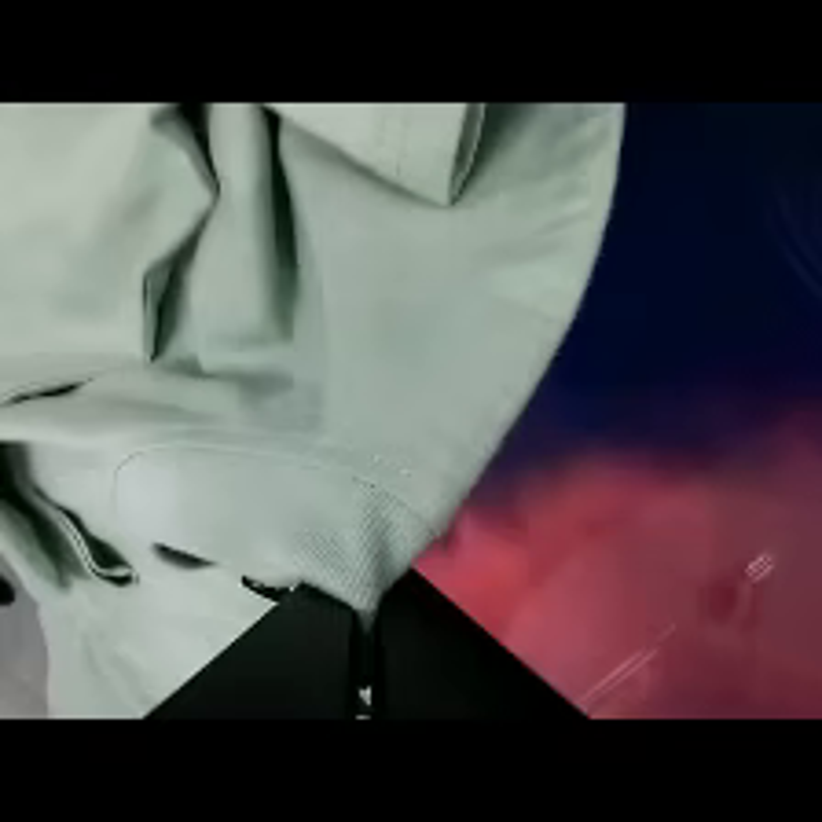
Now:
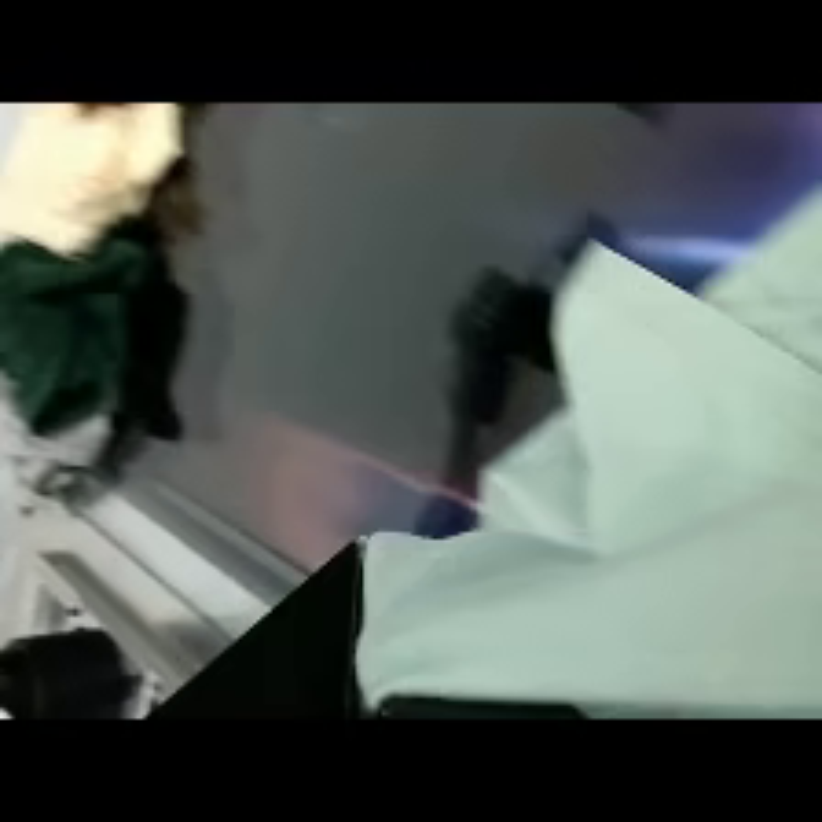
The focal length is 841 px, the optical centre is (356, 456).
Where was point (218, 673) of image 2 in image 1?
on the gripper
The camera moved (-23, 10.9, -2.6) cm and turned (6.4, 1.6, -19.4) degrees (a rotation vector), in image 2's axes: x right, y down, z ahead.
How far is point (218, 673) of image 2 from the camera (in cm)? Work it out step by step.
In image 1: it moves with the camera, so can't triangulate
Estimated depth: about 15.0 cm
